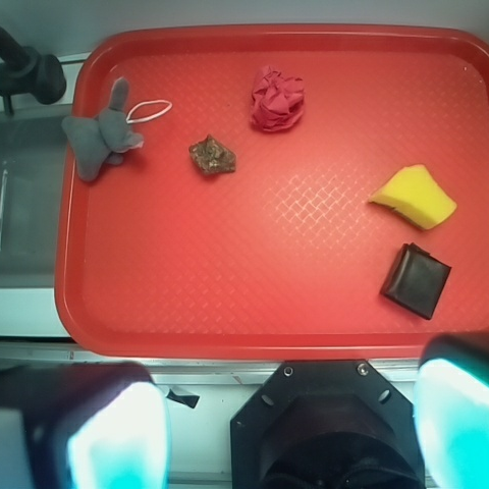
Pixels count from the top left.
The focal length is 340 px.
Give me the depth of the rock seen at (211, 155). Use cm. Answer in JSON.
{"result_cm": 26.9}
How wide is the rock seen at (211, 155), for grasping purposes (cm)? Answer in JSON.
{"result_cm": 3.0}
